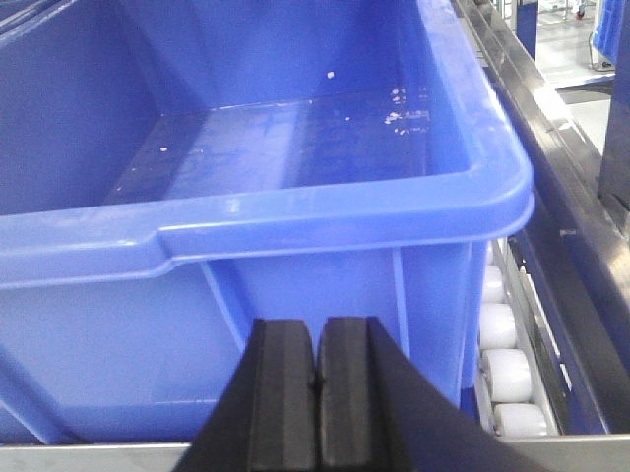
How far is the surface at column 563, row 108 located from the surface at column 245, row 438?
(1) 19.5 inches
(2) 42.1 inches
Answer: 1
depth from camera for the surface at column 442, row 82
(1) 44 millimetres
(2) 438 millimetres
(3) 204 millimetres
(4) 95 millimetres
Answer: 3
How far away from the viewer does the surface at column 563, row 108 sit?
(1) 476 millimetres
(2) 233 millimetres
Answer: 1
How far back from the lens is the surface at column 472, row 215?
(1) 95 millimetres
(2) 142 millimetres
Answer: 2
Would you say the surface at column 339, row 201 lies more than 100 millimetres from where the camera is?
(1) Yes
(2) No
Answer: 1
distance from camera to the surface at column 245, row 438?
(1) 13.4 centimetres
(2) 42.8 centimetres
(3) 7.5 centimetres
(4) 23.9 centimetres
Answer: 3
